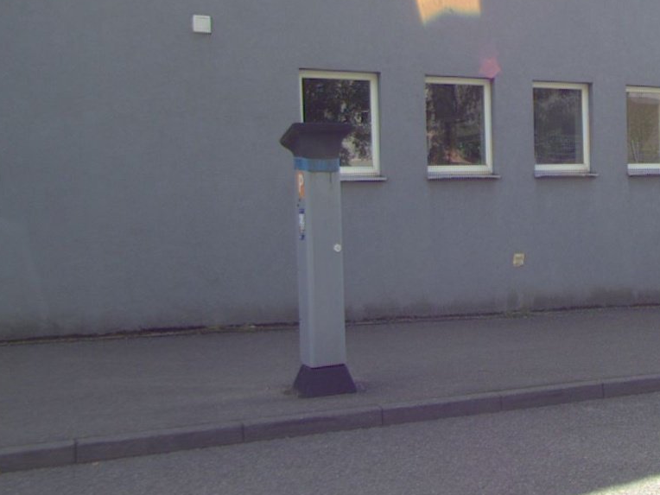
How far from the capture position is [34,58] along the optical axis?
29.8 feet

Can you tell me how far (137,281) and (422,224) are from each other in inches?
132

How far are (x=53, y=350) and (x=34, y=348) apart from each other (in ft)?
0.73

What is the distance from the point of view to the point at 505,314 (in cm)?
981

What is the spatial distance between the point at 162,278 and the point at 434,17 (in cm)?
438

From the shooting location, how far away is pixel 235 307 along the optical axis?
985 centimetres

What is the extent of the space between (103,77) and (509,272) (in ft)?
17.5

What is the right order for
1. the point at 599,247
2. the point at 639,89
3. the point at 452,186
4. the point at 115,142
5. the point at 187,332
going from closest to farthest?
the point at 187,332 → the point at 115,142 → the point at 452,186 → the point at 599,247 → the point at 639,89

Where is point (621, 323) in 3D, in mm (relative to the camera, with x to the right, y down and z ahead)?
(3317, 846, 9347)

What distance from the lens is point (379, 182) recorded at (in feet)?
34.0

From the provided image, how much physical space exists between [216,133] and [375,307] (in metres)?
2.66

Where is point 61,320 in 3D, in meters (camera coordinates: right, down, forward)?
(-2.59, 0.69, 9.24)

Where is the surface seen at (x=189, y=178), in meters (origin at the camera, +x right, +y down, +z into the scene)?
(-1.45, -0.72, 9.64)

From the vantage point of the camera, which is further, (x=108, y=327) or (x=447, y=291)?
(x=447, y=291)

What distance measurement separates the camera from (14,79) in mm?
9030

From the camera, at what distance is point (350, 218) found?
1027cm

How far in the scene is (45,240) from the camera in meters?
9.20

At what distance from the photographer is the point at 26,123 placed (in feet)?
29.8

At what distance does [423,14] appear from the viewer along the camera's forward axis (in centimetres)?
1044

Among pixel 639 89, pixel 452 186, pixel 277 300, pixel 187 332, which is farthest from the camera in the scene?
pixel 639 89

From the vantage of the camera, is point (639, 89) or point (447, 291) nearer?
point (447, 291)

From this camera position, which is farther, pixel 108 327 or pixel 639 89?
pixel 639 89

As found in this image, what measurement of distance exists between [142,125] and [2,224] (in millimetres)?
1606
